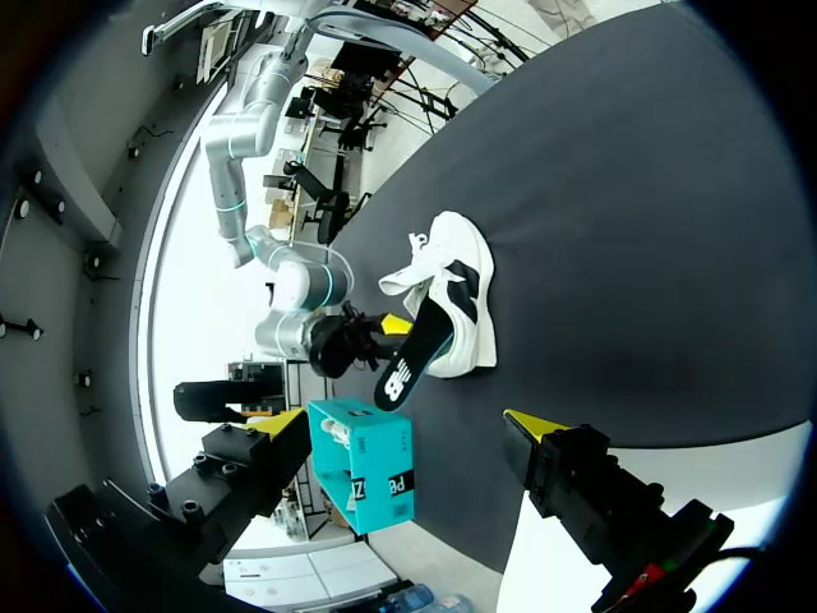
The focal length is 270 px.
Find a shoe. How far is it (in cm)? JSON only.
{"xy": [449, 271], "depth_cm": 40.6}
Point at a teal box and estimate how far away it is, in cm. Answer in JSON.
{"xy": [373, 471], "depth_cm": 51.4}
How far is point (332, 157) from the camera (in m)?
3.837
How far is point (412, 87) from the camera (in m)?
1.211
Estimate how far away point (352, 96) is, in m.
2.973
